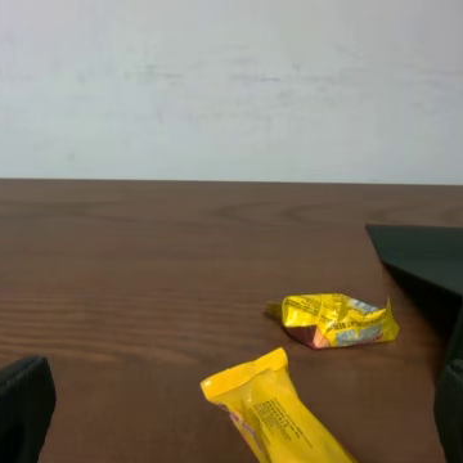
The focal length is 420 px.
how far sideways is the yellow packet at 329,320 from the tool tip right 2.7 in
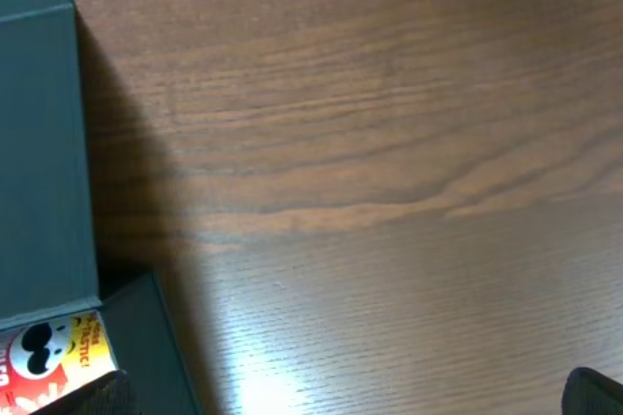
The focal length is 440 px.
how far sideways is the red chip can from the tool tip left 7.0 in
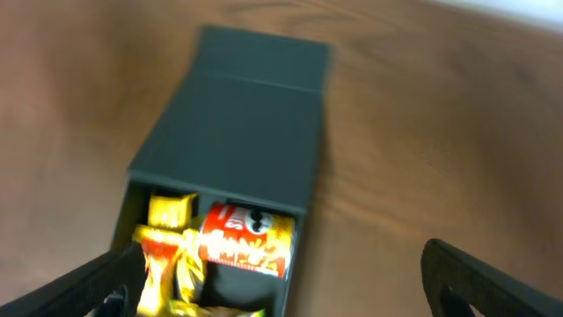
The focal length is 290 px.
how far sideways is the red chip can from the tool tip left 1.4 in
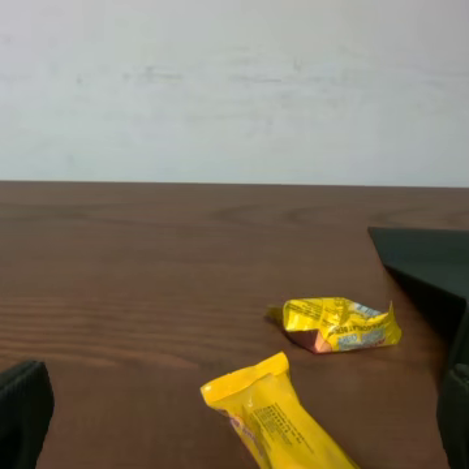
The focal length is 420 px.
how far sideways is the yellow packet at 331,325 from the tool tip right 2.7 in
